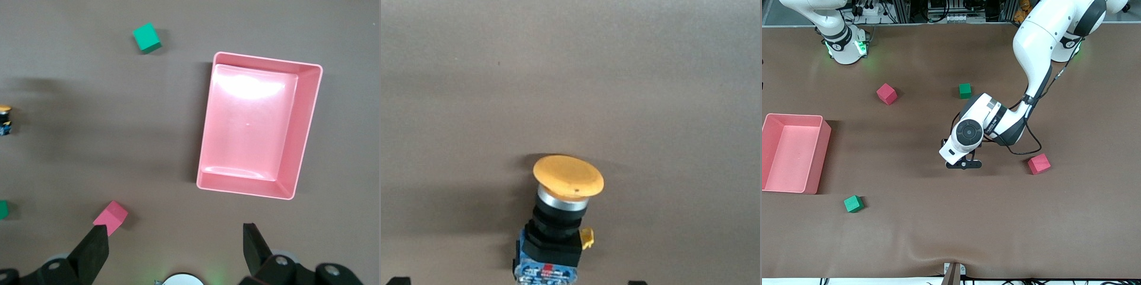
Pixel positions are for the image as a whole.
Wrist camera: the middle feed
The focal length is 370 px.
Who is nearer to the camera, the surface at (696, 243) or the surface at (645, 89)?
The surface at (645, 89).
Tell me if the button at (556, 220) is beyond 30cm from the camera.
No.
Find the depth of the surface at (561, 40).
~19.3cm.
dist the button at (556, 220) to the surface at (518, 205)?
~3.7cm.
Identify the one closer to the camera: the surface at (489, 208) or the surface at (428, 46).
The surface at (428, 46).
I'm checking: the surface at (518, 205) further than 50cm from the camera?
No.
How far would I have to move to get from the surface at (489, 208) to the surface at (696, 243) in a straight line?
~13.7cm.
